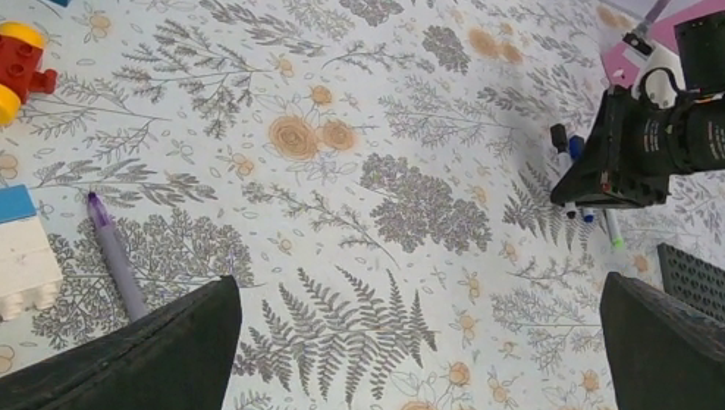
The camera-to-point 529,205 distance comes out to 596 mm.
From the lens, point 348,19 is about 596 mm away.
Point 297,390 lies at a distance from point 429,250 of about 162 mm.
